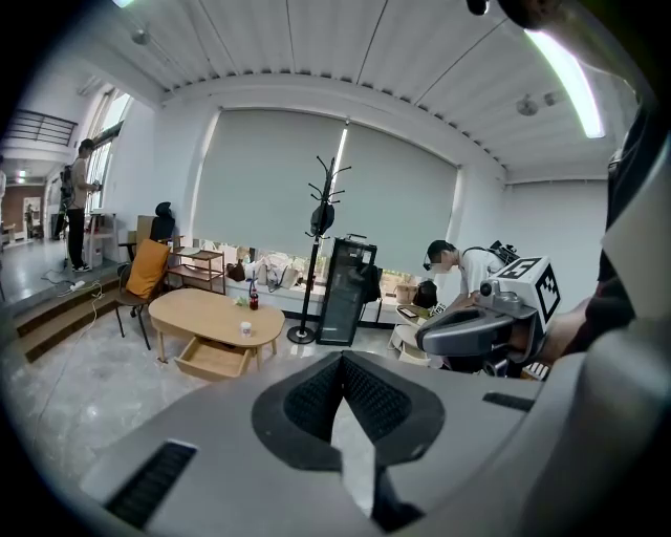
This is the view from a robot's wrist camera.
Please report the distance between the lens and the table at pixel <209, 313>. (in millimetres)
863 millimetres
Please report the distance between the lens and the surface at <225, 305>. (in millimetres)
1010 millimetres
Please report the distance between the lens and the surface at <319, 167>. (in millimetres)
1676 millimetres
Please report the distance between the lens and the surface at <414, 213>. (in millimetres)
1880 millimetres
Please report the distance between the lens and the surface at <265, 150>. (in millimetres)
1554 millimetres
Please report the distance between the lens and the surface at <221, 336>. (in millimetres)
719 millimetres
